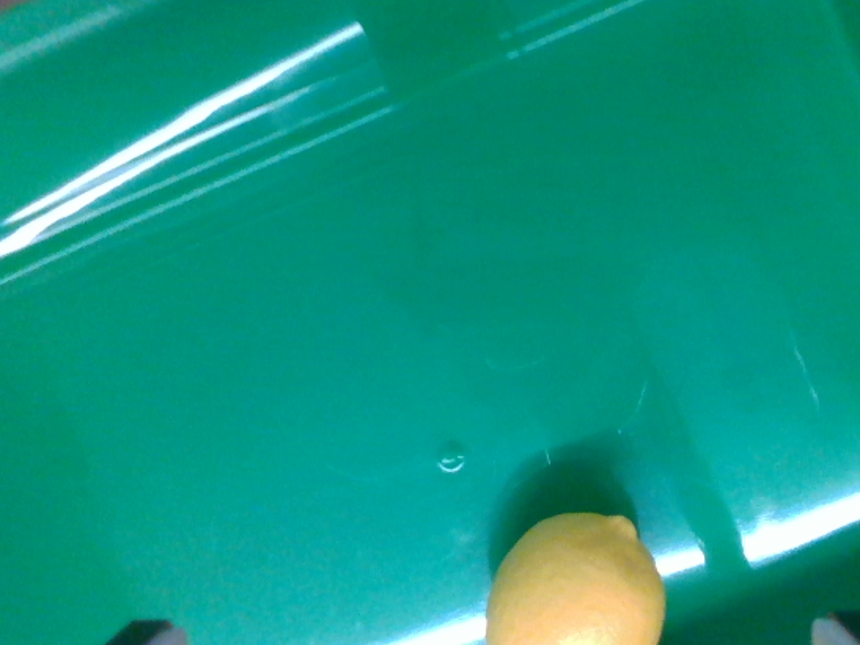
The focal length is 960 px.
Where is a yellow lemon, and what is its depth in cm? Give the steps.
Position in the image: (579, 590)
Edge pixels: (494, 586), (662, 586)
Size in pixels = 662 − 494 = 168 px
True size ≈ 5.2 cm
Distance = focal length × true size / size in pixels = 960 × 5.2 / 168 = 29.7 cm
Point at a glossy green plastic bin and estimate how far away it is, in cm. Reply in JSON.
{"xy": [407, 210], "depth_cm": 31.5}
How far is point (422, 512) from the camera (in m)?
0.33
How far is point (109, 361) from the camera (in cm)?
32.1
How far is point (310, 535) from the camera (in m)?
0.33
